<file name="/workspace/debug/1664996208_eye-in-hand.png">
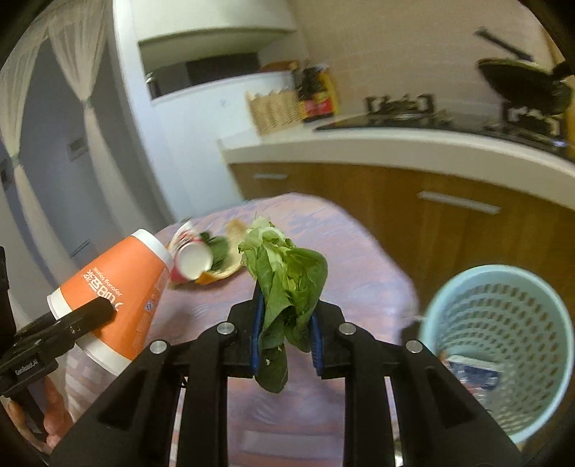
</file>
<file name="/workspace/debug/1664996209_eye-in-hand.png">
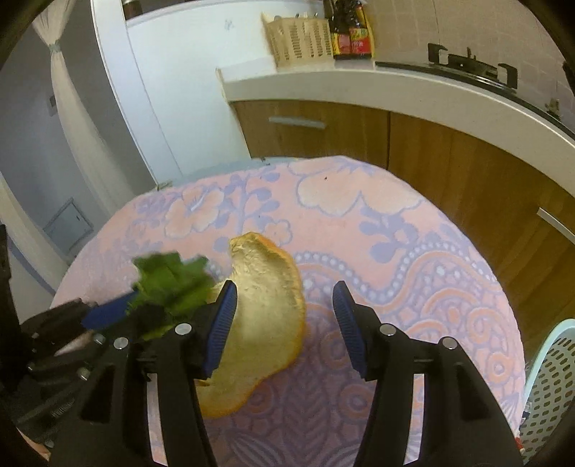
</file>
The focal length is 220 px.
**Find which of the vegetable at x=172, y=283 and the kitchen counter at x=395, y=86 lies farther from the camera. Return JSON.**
{"result": "kitchen counter"}

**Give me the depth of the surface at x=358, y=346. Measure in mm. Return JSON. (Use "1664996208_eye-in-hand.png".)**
{"result_mm": 68}

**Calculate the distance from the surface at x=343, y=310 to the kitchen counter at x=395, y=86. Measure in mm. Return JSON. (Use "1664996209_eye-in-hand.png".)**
{"result_mm": 249}

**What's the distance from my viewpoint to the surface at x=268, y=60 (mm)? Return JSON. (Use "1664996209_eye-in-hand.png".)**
{"result_mm": 454}

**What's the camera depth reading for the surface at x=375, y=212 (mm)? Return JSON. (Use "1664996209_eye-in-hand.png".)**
{"result_mm": 183}

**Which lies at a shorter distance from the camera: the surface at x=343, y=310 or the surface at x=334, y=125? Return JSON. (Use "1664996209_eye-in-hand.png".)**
{"result": "surface at x=343, y=310"}

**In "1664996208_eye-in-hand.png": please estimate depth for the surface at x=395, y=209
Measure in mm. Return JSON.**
{"result_mm": 385}

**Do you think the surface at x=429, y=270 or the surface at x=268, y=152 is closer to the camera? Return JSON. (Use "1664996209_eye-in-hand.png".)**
{"result": "surface at x=429, y=270"}

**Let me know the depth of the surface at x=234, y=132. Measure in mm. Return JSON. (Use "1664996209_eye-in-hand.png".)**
{"result_mm": 519}

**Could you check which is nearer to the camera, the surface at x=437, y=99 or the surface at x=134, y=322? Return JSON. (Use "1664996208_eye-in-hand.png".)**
{"result": "surface at x=134, y=322"}

